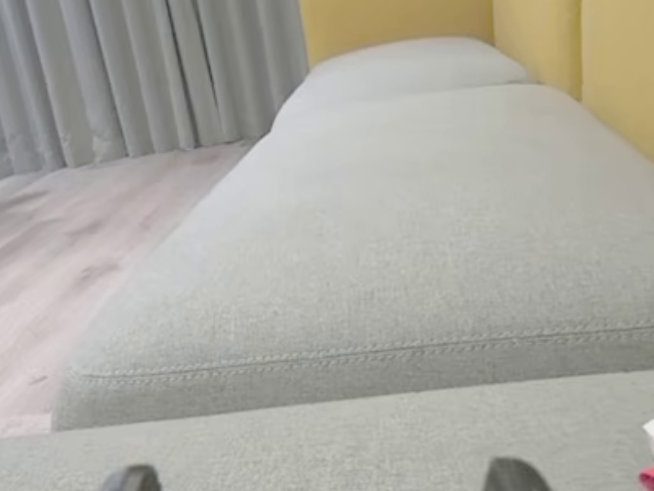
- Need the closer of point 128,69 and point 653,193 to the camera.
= point 653,193
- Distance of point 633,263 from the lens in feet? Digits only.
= 1.9
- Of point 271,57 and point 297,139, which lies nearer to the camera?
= point 297,139
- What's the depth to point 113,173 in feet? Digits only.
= 11.2
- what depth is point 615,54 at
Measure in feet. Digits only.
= 4.1
